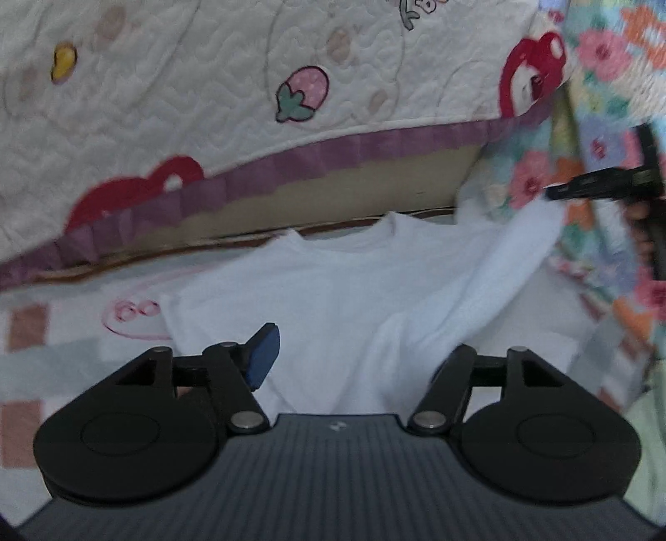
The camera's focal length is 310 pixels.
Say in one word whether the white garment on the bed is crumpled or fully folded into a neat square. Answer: Crumpled
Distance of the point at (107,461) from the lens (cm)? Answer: 3.8
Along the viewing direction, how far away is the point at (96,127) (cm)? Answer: 22.4
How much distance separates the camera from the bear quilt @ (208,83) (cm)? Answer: 26.2
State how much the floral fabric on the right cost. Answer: I can't tell the floral fabric's cost from the photo.
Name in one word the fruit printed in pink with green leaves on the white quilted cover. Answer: Strawberry
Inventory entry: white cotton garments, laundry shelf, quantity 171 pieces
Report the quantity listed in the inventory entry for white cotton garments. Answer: The entry lists 171 pieces.
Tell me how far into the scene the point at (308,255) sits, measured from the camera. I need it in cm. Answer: 37.4
